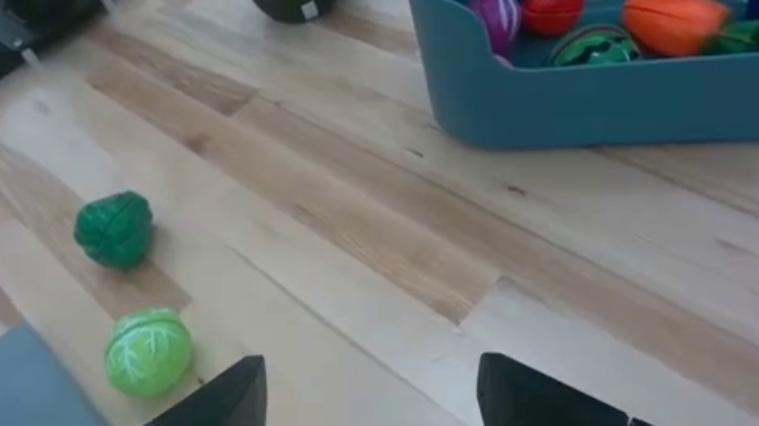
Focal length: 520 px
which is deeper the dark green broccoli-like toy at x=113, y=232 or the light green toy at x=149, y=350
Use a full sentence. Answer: Looking at the dark green broccoli-like toy at x=113, y=232 and the light green toy at x=149, y=350, the one further back is the dark green broccoli-like toy.
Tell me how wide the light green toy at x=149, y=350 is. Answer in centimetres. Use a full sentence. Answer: The real width of the light green toy at x=149, y=350 is roughly 4.6 cm.
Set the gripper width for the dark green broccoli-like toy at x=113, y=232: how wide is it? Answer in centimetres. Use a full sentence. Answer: Side to side, the width of the dark green broccoli-like toy at x=113, y=232 is about 4.9 cm.
